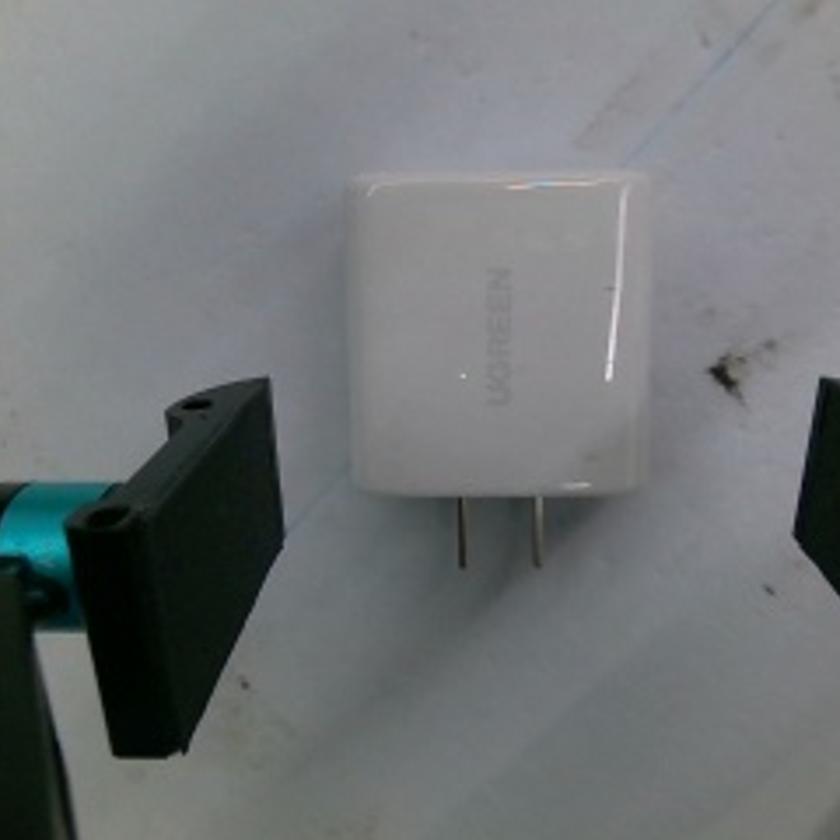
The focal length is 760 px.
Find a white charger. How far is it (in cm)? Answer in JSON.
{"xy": [502, 260], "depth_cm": 11.0}
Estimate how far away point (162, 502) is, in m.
0.07
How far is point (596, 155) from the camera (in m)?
0.14
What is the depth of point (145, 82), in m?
0.13
